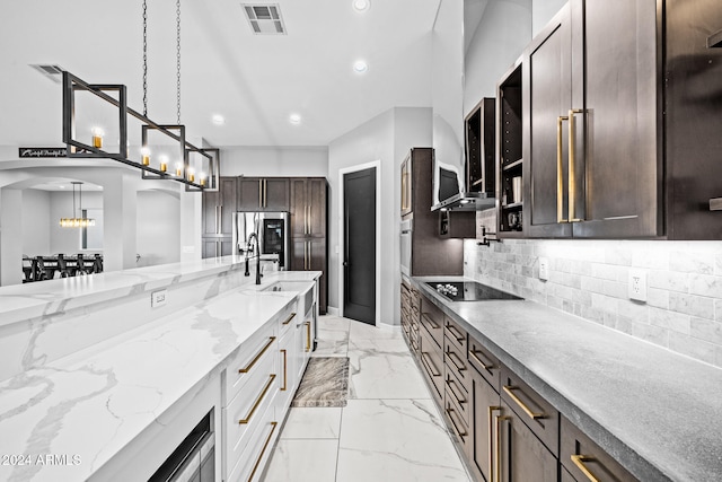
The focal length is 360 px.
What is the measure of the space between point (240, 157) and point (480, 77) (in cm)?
538

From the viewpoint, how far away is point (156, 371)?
119cm

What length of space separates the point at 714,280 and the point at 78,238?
14.1m

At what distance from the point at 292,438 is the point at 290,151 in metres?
5.47

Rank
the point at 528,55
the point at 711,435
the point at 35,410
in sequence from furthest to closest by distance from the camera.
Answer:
the point at 528,55, the point at 35,410, the point at 711,435

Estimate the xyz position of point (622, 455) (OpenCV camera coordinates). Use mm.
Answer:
(540, 443, 754)

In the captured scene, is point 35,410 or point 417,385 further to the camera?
point 417,385

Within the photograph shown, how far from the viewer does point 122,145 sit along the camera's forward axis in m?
2.27

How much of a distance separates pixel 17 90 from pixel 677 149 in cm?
655

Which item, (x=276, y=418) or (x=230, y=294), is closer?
(x=276, y=418)

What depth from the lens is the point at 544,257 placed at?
7.23 ft

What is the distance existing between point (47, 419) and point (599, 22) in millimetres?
1952

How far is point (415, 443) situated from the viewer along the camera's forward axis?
2.36m

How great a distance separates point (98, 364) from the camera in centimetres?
128

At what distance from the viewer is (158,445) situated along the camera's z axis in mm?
942

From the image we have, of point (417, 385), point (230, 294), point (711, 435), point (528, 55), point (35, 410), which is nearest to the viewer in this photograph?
point (711, 435)

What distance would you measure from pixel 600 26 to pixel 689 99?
0.44m

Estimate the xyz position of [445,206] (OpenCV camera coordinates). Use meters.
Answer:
(0.72, -0.30, 3.12)

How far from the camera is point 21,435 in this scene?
2.64 feet

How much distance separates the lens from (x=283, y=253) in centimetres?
603

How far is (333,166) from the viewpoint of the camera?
21.2 feet

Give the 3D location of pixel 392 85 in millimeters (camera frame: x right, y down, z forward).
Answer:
(395, -1984, 4648)
